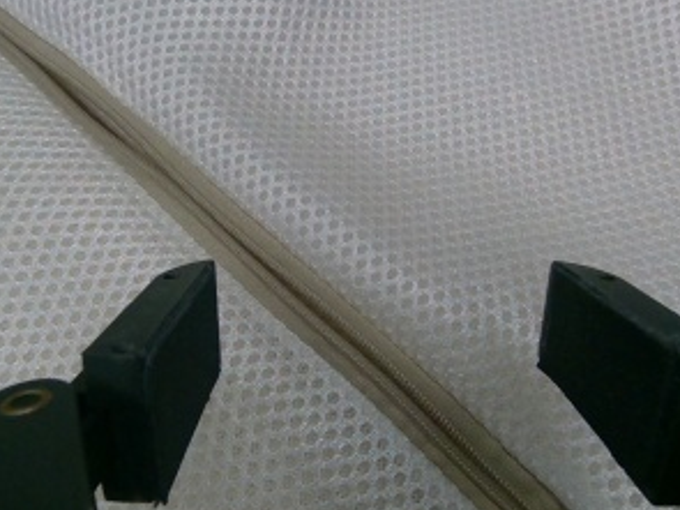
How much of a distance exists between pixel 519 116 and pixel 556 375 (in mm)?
97

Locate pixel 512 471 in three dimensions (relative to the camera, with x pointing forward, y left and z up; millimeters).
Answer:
(122, -42, -53)

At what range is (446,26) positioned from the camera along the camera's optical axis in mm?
175

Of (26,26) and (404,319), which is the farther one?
(26,26)

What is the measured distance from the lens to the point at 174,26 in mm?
155

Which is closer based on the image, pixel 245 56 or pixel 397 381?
pixel 397 381

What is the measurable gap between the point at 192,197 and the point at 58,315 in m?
0.05

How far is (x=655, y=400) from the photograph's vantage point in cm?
7.0

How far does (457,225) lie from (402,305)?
31 mm

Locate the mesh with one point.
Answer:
(540,123)

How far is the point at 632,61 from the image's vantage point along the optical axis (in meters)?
0.17

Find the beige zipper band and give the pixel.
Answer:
(310, 305)

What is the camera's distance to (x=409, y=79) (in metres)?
0.17

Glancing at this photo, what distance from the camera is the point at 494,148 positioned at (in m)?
0.16

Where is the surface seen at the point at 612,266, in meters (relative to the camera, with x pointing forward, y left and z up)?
(0.145, -0.079, -0.003)

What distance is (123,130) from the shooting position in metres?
0.15

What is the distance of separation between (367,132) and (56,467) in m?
0.13

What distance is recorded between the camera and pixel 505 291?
5.45 inches

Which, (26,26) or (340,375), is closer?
(340,375)
